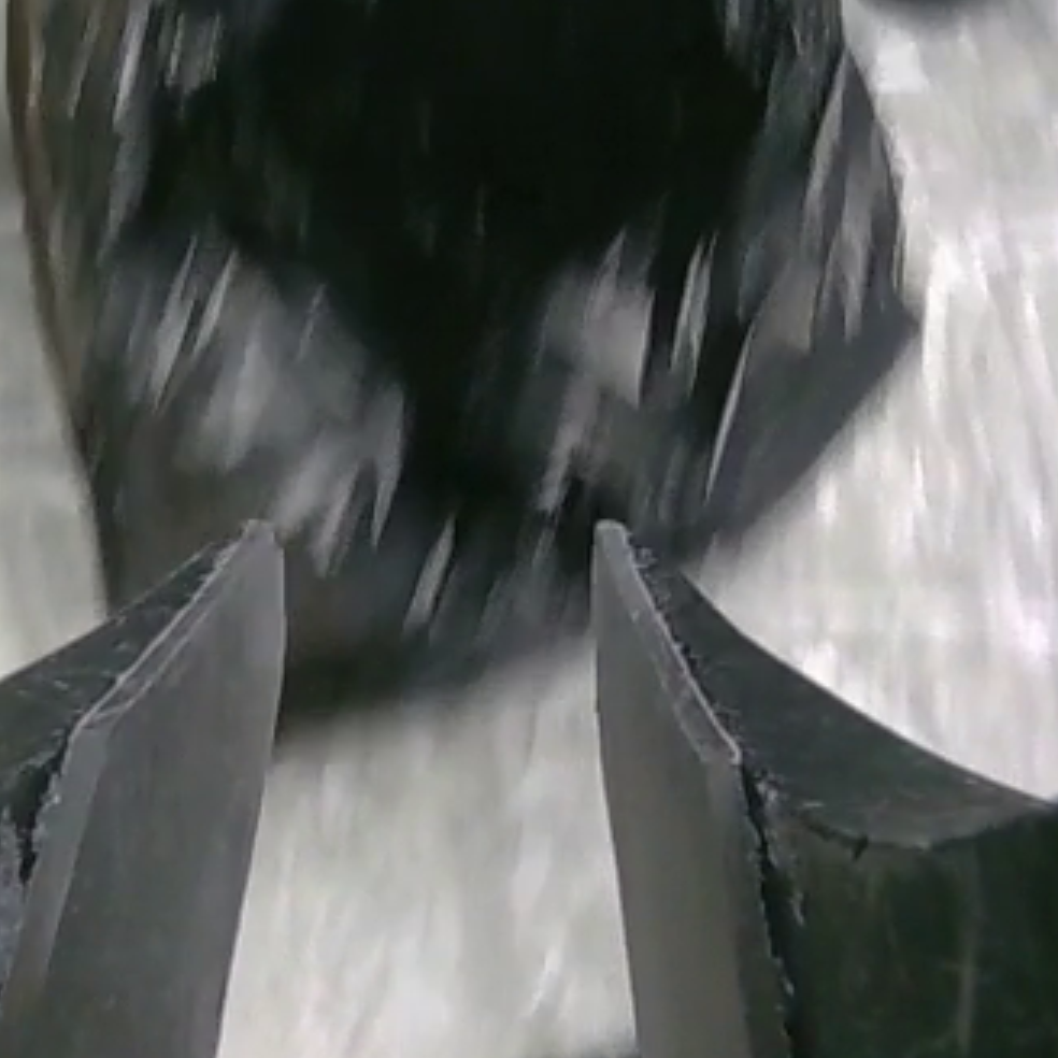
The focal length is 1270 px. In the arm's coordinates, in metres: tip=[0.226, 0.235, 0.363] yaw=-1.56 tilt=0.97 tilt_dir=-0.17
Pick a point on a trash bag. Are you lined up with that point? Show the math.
Trash bag: at (624, 291)
Going straight down, the gripper lands at: (247, 509)
Error right in the picture: about 0.071 m
Error up in the picture: about 0.053 m
Picture right, in the arm's axes = (cos(yaw), sin(yaw)) = (cos(-1.56), sin(-1.56)) = (0.011, -1.000)
Picture up, in the arm's axes = (-sin(yaw), cos(yaw)) = (1.000, 0.011)
Move = error right * picture right + error up * picture up = 0.071 * (0.011, -1.000) + 0.053 * (1.000, 0.011) = (0.054, -0.070) m
New position = tip + move = (0.226, 0.235) + (0.054, -0.070) = (0.280, 0.165) m
Length of the move = sqrt(0.054^2 + (-0.070)^2) = 0.088 m
Lined up (within 0.02 m)? 0.088 >= 0.02, so no
